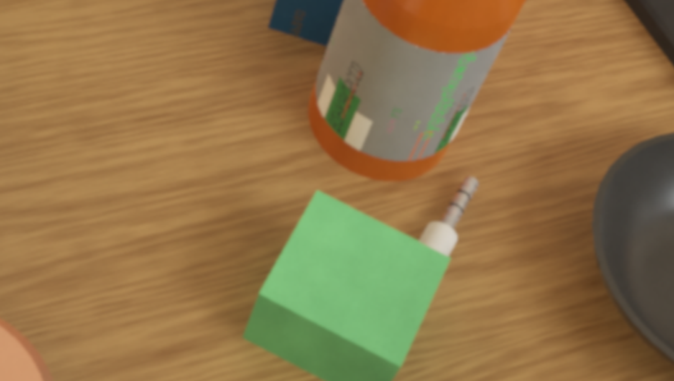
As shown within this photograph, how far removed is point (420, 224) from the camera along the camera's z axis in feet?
1.694

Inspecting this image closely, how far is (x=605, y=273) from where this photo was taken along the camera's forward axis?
0.485 m

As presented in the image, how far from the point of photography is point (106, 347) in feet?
1.501

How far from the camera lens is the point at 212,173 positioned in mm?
507

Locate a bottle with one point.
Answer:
(424, 18)

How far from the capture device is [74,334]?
0.457m

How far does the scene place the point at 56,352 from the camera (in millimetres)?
452

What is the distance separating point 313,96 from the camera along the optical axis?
1.729 ft
